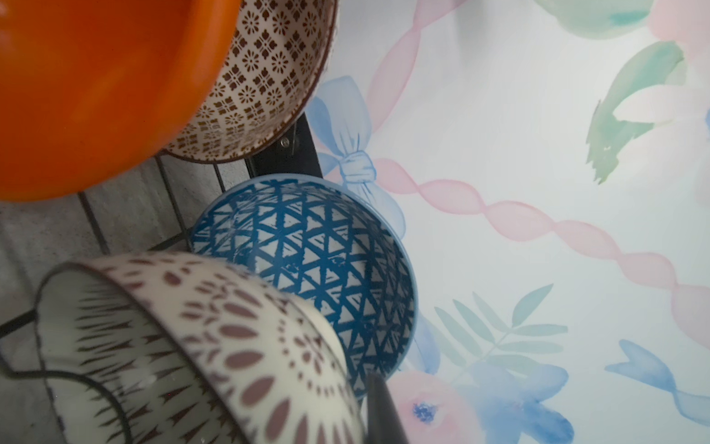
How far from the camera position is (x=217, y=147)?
0.430 ft

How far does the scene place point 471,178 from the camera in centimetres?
25.2

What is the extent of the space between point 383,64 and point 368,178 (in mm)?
86

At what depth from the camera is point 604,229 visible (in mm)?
244

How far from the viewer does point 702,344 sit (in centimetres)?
25.4

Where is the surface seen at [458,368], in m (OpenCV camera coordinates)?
(0.101, 0.136, 0.307)

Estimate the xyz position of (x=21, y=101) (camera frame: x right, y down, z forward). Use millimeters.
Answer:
(-85, -29, 75)

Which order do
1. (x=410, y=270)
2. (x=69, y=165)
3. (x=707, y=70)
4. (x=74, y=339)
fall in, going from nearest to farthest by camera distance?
(x=69, y=165) < (x=74, y=339) < (x=410, y=270) < (x=707, y=70)

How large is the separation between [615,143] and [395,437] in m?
0.256

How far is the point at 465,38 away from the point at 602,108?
107 millimetres

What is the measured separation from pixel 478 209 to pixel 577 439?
0.774 feet

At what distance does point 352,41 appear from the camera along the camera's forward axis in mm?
238

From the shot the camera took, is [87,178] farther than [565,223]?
No

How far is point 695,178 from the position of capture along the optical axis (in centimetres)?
22.2

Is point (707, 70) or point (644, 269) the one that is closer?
point (707, 70)

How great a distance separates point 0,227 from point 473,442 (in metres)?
0.398

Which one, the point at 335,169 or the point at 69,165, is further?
the point at 335,169

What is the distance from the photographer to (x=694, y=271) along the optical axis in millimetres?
240

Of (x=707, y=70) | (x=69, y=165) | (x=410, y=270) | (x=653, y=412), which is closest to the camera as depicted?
(x=69, y=165)

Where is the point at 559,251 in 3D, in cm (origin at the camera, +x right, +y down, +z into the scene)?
(16.6, 2.2, 25.5)

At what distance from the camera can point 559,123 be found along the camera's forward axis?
0.228 metres

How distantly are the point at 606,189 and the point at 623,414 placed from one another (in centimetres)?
19.7

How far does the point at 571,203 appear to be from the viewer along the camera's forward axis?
9.55 inches
